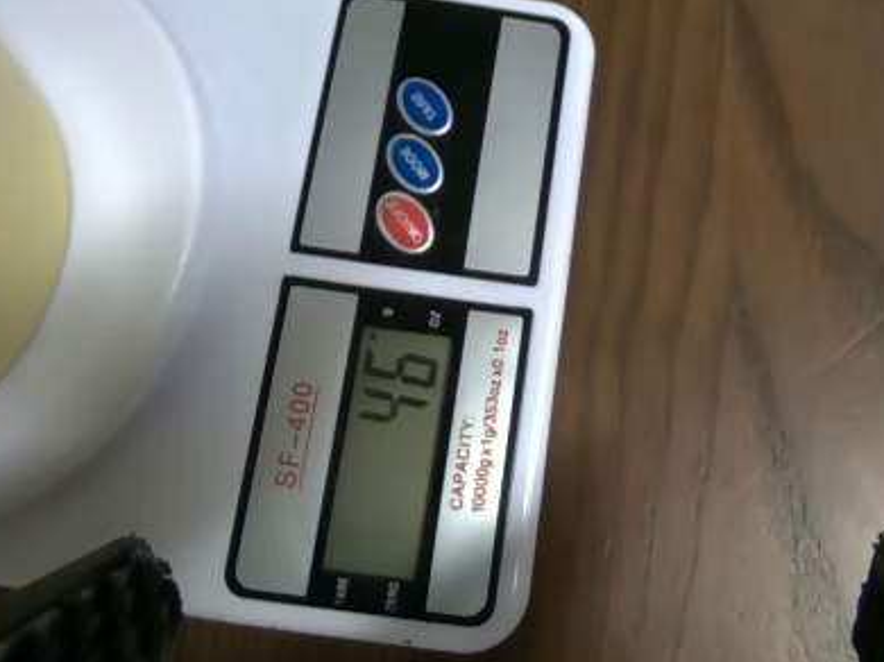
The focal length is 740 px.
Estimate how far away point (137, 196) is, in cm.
15.6
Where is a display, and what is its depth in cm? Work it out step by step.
Location: (397, 388)
Endpoints: (369, 574), (406, 332)
Apparent span = √((406 − 369)² + (574 − 332)²) = 245 px
Physical span ≈ 5.1 cm
Distance from the camera = focal length × physical span / apparent span = 740 × 5.1 / 245 = 15.4 cm
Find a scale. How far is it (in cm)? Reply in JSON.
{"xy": [268, 406], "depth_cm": 15.8}
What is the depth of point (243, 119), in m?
0.17
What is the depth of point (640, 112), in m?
0.19
